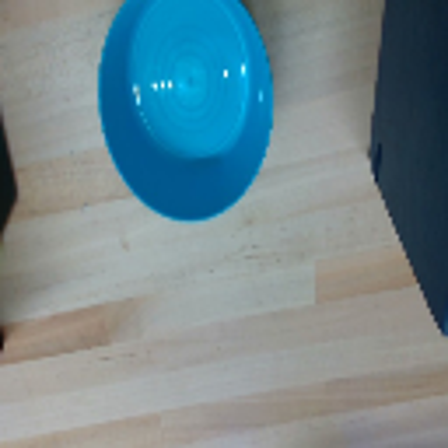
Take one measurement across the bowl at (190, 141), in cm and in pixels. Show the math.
Actual size: about 12.4 cm
Opposite edges: (99, 110), (271, 110)
Size in pixels = 271 - 99 = 172 px
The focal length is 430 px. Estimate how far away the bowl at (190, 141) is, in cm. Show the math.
Depth = focal length * actual size / size in pixels = 430 * 12.4 / 172 = 31.0 cm
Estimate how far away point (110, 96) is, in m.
0.313
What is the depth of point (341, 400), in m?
0.425
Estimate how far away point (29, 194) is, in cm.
34.9
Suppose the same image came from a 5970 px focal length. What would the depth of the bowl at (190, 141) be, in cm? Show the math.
Depth = focal length * actual size / size in pixels = 5970 * 12.4 / 172 = 430.4 cm
